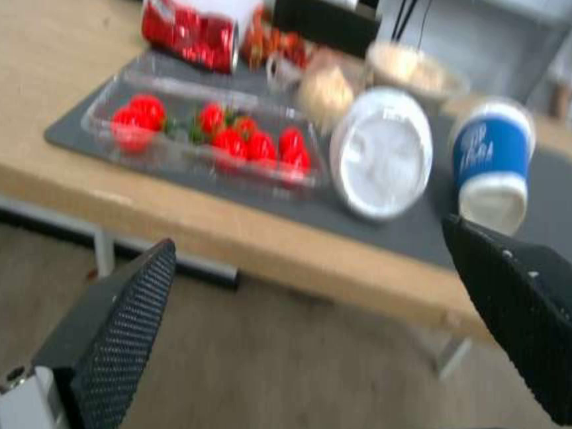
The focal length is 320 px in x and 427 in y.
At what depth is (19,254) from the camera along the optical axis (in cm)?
101.2

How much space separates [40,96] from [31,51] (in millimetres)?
92

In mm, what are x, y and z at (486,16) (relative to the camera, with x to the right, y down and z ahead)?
(1624, -1202, 2592)

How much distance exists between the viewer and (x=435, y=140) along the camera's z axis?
0.470 metres

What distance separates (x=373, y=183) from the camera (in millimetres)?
270

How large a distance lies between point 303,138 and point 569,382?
0.266 metres

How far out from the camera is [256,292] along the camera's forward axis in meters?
1.179

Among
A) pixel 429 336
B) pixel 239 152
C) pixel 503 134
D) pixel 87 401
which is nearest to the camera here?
pixel 87 401

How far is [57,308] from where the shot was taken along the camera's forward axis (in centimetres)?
93.9

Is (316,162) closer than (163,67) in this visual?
Yes

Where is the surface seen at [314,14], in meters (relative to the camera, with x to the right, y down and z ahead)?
(0.059, -0.304, 0.650)

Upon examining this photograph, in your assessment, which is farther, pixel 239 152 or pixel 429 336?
pixel 429 336

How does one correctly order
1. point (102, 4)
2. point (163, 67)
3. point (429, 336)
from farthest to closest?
point (429, 336) > point (102, 4) > point (163, 67)

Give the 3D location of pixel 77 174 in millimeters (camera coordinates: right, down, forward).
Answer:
(-153, -22, 231)

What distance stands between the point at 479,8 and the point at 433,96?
2.801m

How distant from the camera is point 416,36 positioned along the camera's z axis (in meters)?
2.689

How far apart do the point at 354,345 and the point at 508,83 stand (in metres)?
2.660

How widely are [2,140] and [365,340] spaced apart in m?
1.134

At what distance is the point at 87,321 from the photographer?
78mm

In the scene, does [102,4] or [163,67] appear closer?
[163,67]

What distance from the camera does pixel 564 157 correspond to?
57.5 cm

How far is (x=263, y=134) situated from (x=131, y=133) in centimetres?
10.8

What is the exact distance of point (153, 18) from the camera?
0.405 metres
